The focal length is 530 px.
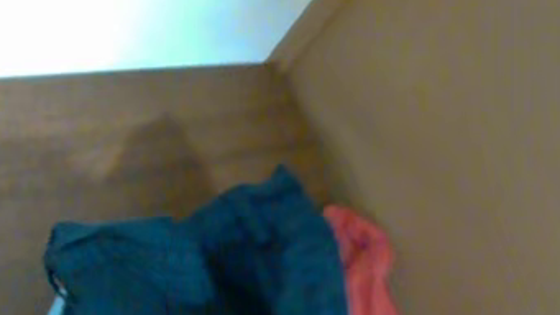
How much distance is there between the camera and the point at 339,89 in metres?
0.51

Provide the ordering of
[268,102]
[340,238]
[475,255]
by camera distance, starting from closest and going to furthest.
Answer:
[475,255]
[340,238]
[268,102]

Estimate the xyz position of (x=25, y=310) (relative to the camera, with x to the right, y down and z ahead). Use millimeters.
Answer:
(-171, 103, 346)

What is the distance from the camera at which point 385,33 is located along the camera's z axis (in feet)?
1.50

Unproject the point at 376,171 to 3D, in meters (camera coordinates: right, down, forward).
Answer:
(0.088, 0.013, 0.489)

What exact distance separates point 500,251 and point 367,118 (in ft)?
0.54

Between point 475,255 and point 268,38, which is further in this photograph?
point 268,38

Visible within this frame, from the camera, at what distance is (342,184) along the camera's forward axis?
527 millimetres

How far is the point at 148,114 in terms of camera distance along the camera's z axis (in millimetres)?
466

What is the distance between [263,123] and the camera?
0.53m

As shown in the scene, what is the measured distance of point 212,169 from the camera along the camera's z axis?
47.2cm

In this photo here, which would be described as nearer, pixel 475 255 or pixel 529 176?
pixel 529 176

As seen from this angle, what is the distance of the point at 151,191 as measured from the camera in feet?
1.42

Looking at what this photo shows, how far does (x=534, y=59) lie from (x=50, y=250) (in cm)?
32.4

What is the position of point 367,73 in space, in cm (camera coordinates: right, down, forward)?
(7.7, -7.4, 48.1)

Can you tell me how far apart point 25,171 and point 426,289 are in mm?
342

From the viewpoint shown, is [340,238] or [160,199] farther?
[340,238]

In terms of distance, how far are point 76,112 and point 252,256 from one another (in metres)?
0.20

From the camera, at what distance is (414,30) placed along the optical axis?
434 mm

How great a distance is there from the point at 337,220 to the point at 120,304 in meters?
0.27

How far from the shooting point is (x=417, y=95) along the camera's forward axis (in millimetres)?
442

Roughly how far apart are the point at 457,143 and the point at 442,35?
0.08 meters

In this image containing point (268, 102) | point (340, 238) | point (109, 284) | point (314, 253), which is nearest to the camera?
point (109, 284)
